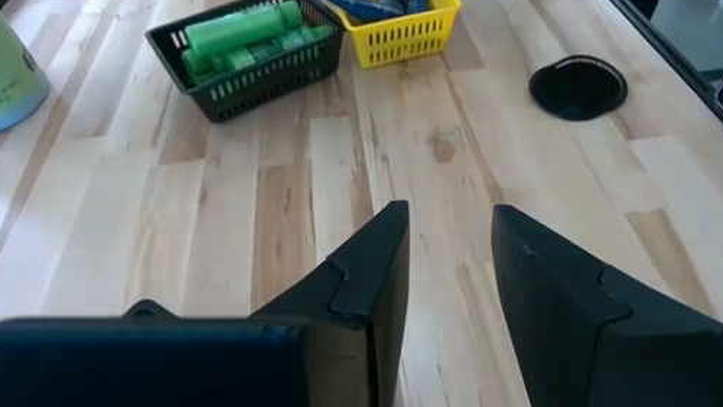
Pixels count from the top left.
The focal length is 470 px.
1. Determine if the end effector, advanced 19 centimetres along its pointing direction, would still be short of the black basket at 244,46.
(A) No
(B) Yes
B
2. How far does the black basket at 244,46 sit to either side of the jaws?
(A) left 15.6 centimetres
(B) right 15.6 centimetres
A
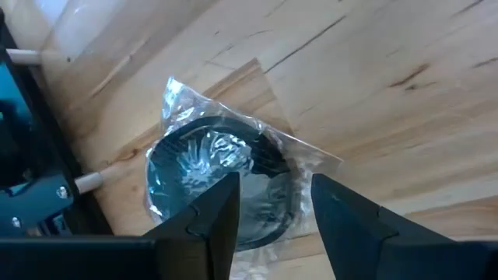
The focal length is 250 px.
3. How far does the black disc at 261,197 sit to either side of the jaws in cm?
left 0.5 centimetres
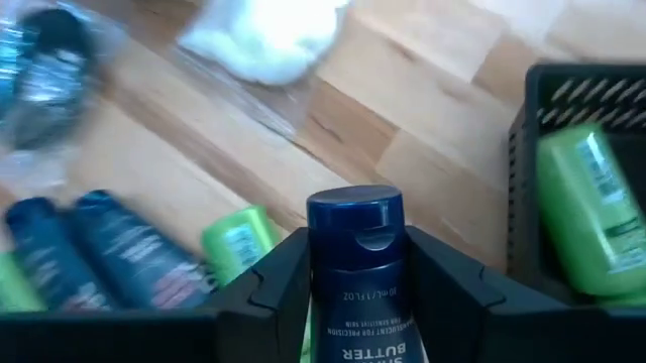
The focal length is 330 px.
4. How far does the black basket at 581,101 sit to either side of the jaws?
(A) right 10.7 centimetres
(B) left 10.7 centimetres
A
